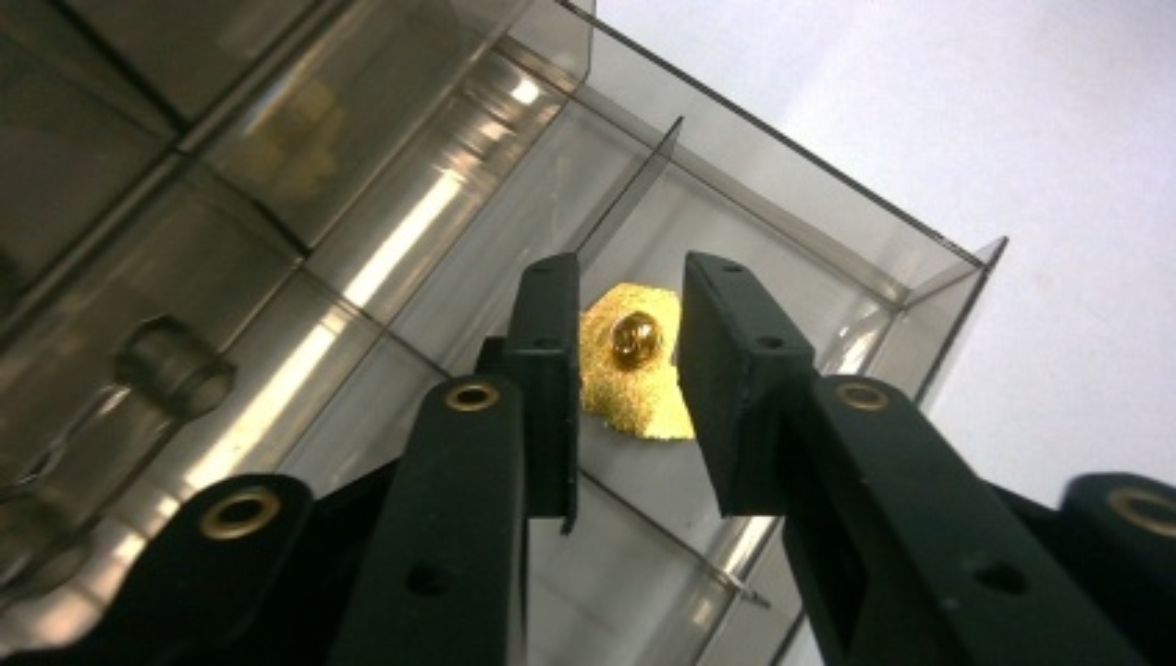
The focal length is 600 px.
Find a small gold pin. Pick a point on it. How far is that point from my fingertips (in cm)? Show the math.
Where the fingertips would meet: pixel (641, 344), depth ~ 11.2 cm
Small gold pin: pixel (625, 398), depth ~ 12.6 cm
Ahead = object depth - fingertip depth = 12.6 - 11.2 = 1.4 cm
Right of the fingertips ~ -0.2 cm
Down from the fingertips ~ 1.2 cm
Total distance = sqrt(ahead**2 + right**2 + down**2) = sqrt(1.4**2 + (-0.2)**2 + 1.2**2) = 1.9 cm
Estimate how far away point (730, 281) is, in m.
0.10
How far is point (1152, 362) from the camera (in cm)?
13.8
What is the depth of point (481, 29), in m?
0.10
